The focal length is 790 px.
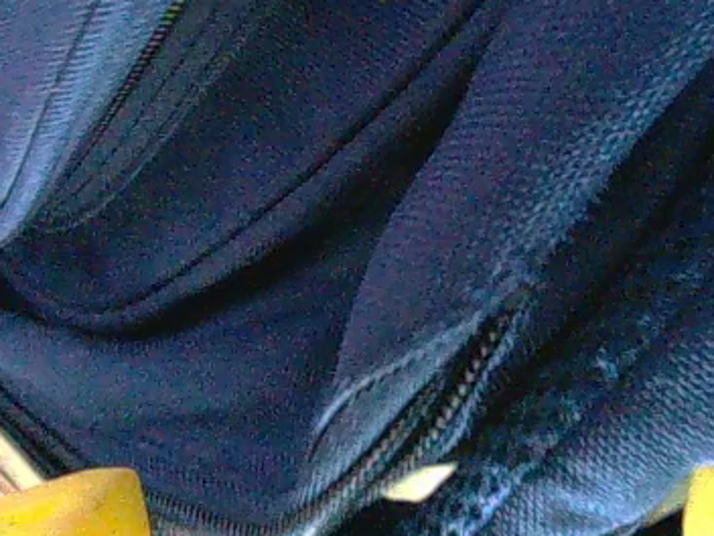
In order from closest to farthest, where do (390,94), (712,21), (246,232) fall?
(712,21) < (390,94) < (246,232)

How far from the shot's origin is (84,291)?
0.158m

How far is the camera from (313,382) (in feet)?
0.373

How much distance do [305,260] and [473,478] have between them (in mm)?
44

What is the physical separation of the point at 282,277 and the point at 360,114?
0.031 meters

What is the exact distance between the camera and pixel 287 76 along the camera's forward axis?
4.38 inches

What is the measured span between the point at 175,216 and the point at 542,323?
0.232ft

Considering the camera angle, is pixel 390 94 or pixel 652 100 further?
pixel 390 94

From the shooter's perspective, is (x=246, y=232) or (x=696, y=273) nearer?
(x=696, y=273)

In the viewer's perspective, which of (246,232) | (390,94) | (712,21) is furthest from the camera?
(246,232)

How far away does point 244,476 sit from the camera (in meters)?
0.113

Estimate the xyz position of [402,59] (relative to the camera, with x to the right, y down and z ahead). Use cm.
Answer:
(0.6, -2.7, 9.9)

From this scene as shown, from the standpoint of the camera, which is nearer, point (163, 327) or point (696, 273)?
point (696, 273)

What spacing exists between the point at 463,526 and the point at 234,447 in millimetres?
40

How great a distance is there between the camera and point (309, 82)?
109mm

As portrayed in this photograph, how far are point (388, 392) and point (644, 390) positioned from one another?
2.7 centimetres

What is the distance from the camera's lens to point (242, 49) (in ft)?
0.375

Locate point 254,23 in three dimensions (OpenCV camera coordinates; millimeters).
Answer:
(-15, -35, 111)

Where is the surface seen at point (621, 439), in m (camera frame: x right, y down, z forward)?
(0.028, 0.018, 0.084)

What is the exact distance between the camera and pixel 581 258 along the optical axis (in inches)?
3.44

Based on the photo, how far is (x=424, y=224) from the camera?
83mm

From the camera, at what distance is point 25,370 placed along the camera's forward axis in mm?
159
